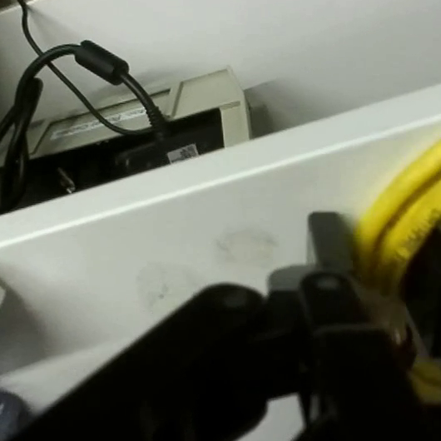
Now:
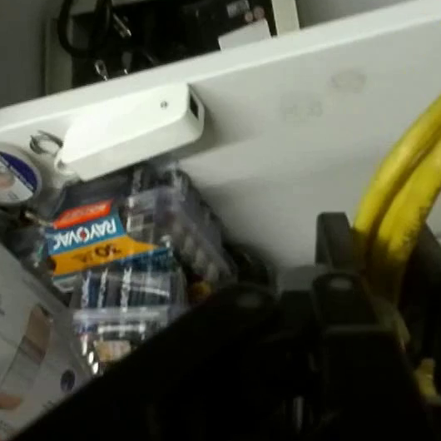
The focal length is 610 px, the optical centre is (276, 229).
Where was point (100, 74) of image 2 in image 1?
hidden
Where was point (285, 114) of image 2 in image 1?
[158, 300]
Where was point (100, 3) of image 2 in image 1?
[11, 155]
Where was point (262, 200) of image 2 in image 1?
hidden
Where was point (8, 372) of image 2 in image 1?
out of view
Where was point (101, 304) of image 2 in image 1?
out of view
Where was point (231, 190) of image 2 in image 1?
hidden
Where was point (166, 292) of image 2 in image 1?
out of view
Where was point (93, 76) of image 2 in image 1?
out of view
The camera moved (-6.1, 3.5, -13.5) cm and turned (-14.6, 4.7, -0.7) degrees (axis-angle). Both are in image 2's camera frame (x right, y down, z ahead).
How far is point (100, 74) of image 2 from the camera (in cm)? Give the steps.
In image 1: hidden, so can't triangulate
Depth ≈ 50.6 cm
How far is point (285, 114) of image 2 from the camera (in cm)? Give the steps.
In image 1: (158, 300)
Lens distortion: small
Corrected for the turn = (158, 300) rotated by (14.6, -4.7, 0.7) degrees = (104, 142)
Disparity in x = 104 − 285 = -181 px
Pixels from centre = 104 − 276 = -172 px
Depth = (focal length × move right − pixels from centre × move ahead) ÷ disparity = (610 × (-6.1) − (-172) × (-13.5)) ÷ (-181) = (-3721 − 2322) ÷ (-181) = -6043 ÷ (-181) = 33.4 cm
